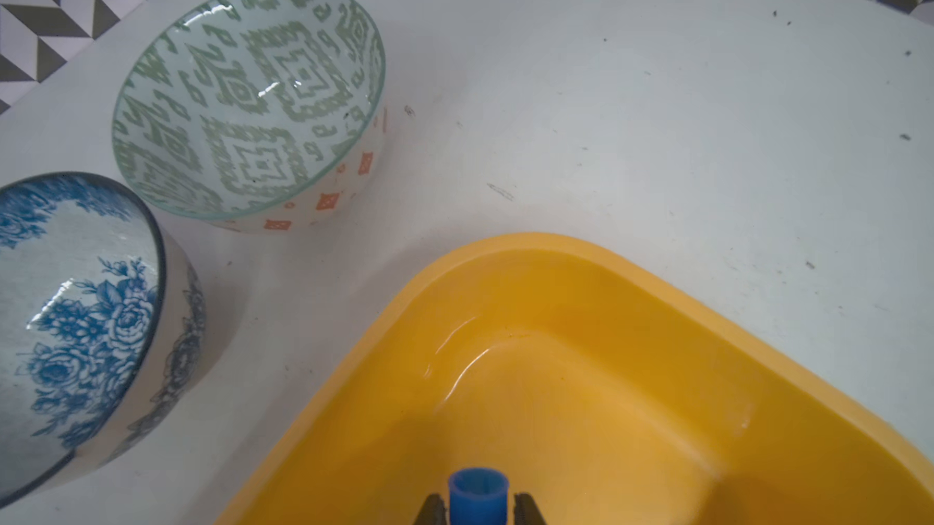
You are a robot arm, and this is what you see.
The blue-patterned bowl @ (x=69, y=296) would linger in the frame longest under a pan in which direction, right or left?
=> left
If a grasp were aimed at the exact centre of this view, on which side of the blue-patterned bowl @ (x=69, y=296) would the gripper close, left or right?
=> right
